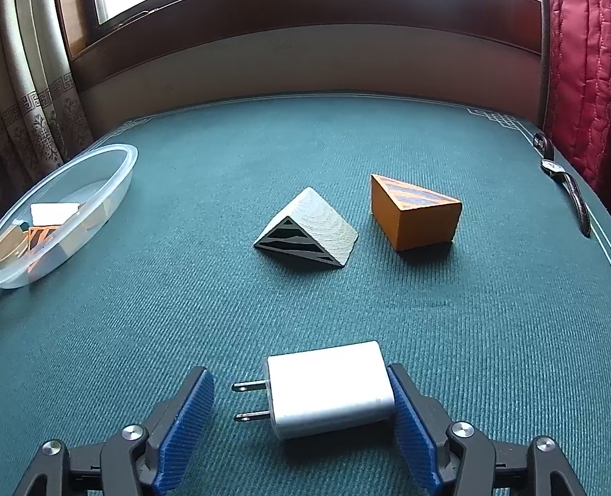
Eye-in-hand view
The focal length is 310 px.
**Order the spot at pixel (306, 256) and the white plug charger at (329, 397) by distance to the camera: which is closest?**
The white plug charger at (329, 397), by the look of it.

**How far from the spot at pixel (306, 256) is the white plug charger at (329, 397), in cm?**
Just about 9.0 cm.

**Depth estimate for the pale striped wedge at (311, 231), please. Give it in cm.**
I'd estimate 16.0 cm.

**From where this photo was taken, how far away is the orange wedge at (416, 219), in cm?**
Roughly 15.6 cm.

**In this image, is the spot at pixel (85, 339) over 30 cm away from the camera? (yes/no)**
no

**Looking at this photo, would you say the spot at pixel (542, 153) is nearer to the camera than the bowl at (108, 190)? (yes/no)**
no

